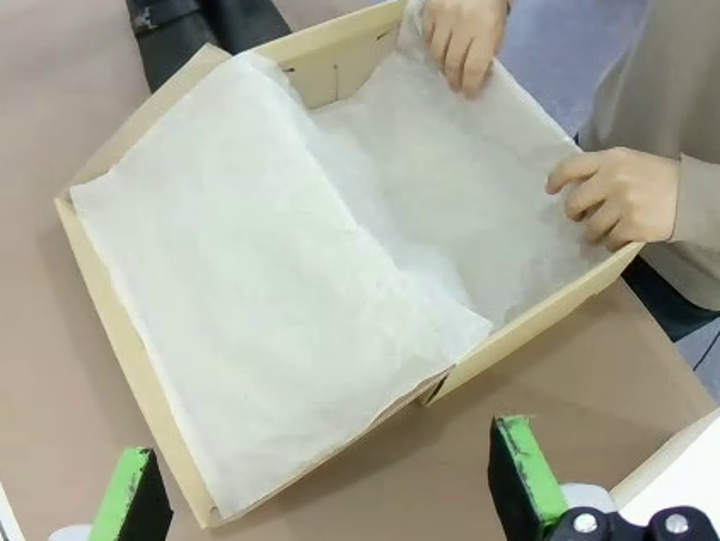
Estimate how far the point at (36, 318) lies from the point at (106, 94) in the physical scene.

0.276 m

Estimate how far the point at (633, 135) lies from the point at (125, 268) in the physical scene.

0.513 m

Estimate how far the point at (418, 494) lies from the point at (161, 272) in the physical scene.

0.288 m

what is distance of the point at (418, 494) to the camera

0.479 m

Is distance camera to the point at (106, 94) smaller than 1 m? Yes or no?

Yes

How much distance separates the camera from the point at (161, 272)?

0.526 m

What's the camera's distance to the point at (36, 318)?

0.541 m

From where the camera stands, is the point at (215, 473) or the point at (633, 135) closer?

The point at (215, 473)

